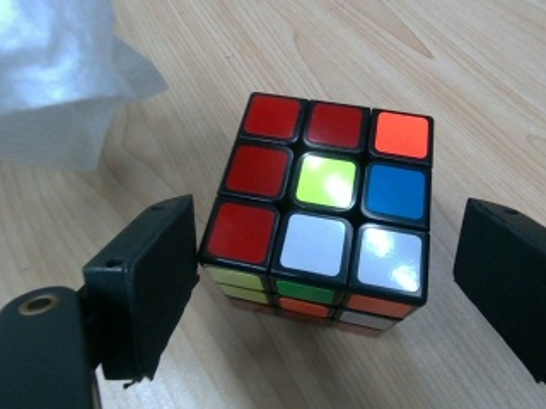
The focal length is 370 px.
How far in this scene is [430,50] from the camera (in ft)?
0.642

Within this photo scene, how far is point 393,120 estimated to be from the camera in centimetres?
10.1

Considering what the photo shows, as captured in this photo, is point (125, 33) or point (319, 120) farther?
point (125, 33)

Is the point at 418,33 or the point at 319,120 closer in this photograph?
the point at 319,120

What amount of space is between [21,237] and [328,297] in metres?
0.138

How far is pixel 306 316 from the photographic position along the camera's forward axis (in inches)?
4.89

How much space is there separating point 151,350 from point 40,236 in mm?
117

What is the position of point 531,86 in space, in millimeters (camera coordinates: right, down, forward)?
(130, -60, 180)

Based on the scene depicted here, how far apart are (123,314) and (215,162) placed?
0.368ft

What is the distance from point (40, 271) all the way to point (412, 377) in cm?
14.8

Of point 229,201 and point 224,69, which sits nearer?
point 229,201

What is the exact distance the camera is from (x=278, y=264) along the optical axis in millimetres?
88

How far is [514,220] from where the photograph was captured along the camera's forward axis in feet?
0.263

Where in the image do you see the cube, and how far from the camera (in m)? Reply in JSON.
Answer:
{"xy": [321, 200], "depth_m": 0.095}

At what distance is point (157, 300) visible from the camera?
75mm

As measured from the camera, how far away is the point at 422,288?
8.3 centimetres

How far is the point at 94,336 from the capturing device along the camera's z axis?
2.65 inches

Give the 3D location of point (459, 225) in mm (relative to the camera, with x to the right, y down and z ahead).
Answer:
(77, 9, 149)
